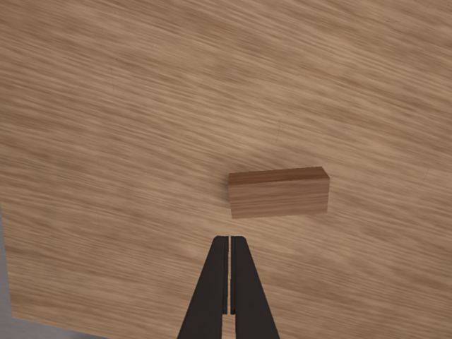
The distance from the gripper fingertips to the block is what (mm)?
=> Approx. 145 mm
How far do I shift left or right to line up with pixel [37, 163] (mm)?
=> Left 225 mm
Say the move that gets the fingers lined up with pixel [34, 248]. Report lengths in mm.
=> Left 273 mm, down 167 mm
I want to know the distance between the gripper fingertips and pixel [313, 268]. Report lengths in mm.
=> Approx. 267 mm
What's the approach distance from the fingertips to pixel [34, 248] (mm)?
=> Approx. 156 mm
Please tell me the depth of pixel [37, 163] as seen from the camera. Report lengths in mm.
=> Approx. 293 mm
